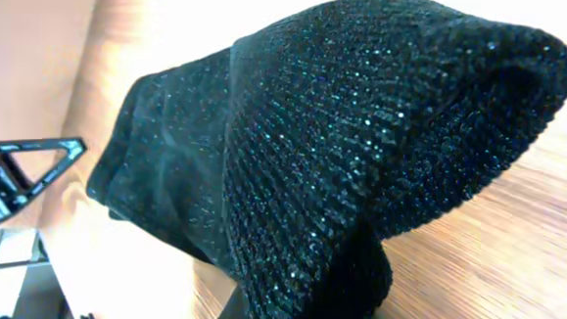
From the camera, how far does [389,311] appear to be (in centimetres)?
24.2

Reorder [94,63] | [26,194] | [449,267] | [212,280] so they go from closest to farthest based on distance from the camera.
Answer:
[449,267] < [26,194] < [212,280] < [94,63]

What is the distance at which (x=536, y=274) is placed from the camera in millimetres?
189

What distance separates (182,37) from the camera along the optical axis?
0.475 m

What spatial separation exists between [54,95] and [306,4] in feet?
2.291

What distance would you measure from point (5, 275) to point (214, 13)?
2.536 meters

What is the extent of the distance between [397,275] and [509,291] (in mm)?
72

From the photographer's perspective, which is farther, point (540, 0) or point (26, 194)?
point (26, 194)

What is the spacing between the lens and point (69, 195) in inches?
27.70

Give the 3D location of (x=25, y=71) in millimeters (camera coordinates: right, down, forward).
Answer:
(-560, -191, 695)

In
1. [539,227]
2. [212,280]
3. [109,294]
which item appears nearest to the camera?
[539,227]

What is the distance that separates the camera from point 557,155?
0.618 ft

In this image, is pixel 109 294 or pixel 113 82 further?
pixel 113 82

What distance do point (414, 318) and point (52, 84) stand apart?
0.857m

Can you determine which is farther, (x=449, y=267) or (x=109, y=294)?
(x=109, y=294)

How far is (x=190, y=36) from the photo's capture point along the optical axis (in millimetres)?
462

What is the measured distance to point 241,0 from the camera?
396 mm

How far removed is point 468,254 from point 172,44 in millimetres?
475

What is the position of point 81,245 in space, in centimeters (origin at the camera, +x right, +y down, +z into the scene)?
(-39.6, 16.8, 62.7)

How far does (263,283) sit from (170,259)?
0.406m

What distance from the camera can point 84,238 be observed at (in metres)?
0.624

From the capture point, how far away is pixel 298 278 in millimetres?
67

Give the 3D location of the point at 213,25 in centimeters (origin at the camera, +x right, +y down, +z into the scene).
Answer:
(-9.3, -18.0, 42.7)
